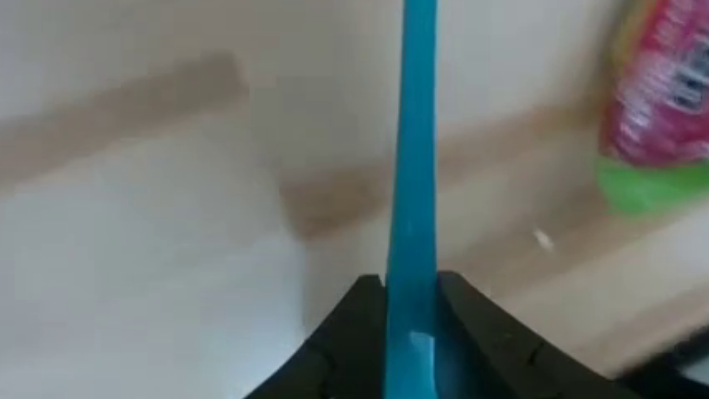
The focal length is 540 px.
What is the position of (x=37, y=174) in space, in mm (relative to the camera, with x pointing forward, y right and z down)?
(95, -57, -4)

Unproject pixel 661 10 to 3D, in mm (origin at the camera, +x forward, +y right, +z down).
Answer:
(111, 64, -39)

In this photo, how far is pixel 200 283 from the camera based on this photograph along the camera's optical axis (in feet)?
0.38

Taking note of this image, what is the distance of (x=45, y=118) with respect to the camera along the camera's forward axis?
0.09 metres

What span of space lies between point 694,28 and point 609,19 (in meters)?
0.02

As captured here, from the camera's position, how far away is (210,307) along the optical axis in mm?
120

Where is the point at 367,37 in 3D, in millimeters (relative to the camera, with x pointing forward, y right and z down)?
(106, 3, -32)

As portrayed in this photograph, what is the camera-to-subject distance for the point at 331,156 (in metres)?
0.11

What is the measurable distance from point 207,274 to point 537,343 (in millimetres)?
71

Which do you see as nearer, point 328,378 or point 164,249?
point 328,378

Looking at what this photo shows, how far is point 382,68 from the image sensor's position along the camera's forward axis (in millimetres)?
109

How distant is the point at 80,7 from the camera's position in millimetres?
87

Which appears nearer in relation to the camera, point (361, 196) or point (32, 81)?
point (32, 81)

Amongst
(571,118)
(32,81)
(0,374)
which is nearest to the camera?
(32,81)

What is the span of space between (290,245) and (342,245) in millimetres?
13

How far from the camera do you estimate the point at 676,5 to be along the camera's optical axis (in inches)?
4.29

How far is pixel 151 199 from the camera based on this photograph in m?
0.10

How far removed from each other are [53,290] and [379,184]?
7.0cm

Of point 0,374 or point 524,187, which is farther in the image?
point 524,187

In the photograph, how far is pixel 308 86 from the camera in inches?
4.17

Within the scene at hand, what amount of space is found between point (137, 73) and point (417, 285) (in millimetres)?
64

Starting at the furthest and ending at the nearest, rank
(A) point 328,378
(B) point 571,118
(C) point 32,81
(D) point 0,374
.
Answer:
(B) point 571,118
(D) point 0,374
(C) point 32,81
(A) point 328,378

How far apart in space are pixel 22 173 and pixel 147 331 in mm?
43
